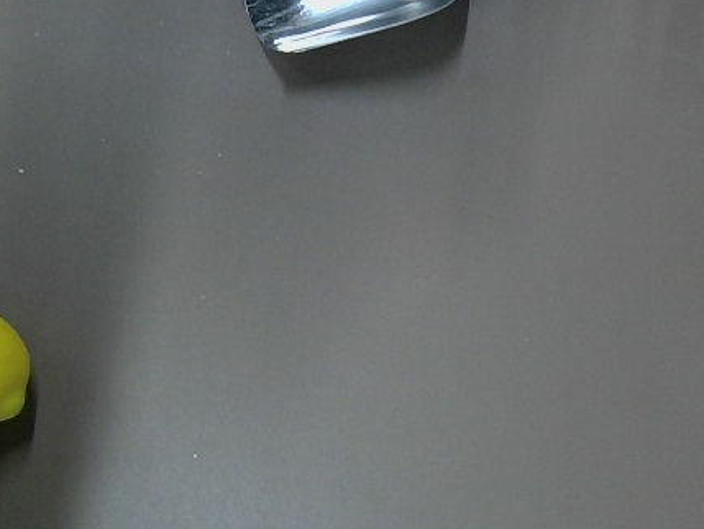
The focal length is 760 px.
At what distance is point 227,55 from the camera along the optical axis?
0.463 metres

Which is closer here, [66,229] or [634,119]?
[66,229]

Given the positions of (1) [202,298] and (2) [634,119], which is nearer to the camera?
(1) [202,298]

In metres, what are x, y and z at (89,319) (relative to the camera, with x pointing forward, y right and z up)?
(0.446, -0.157, -0.033)

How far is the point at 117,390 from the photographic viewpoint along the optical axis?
445 mm

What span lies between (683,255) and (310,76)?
0.843 feet

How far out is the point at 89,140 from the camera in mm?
452

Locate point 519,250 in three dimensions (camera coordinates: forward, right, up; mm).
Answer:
(474, 103, 9)

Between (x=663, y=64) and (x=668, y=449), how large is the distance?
240 mm

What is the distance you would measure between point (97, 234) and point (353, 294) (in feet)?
0.520

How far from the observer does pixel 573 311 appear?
476 mm

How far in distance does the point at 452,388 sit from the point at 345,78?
201 mm

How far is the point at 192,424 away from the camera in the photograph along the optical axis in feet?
1.471

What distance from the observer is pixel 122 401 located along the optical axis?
0.445 m

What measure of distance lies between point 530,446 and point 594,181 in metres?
0.168

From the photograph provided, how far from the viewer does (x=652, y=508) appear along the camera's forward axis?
0.474m

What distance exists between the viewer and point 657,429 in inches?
18.78

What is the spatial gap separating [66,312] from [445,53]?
0.280 m

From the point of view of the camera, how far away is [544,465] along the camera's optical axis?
46.9cm

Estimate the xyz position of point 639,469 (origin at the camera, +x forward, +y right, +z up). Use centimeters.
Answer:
(47.5, 17.6, -12.6)

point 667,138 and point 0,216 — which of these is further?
point 667,138
